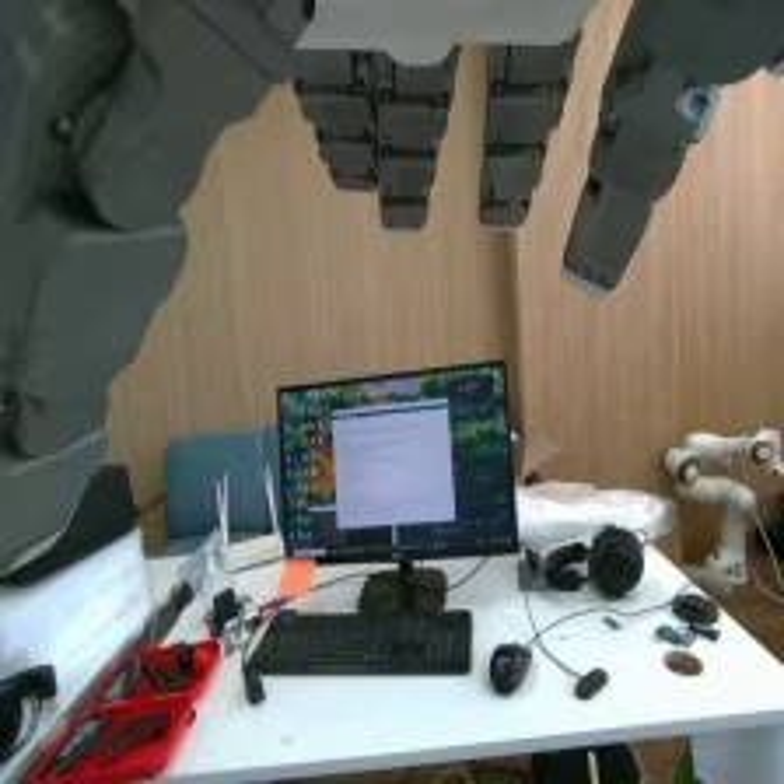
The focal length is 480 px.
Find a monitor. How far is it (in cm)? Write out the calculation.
Location: (407, 470)
Edges: (285, 491), (512, 475)
Span in pixels = √((512 - 285)² + (491 - 475)²) = 228 px
Real span ≈ 52.7 cm
Depth = focal length · real span / span in pixels = 480 · 52.7 / 228 = 110.9 cm
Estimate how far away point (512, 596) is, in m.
1.067
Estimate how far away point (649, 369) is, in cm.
255.0
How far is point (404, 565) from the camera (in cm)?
116.3
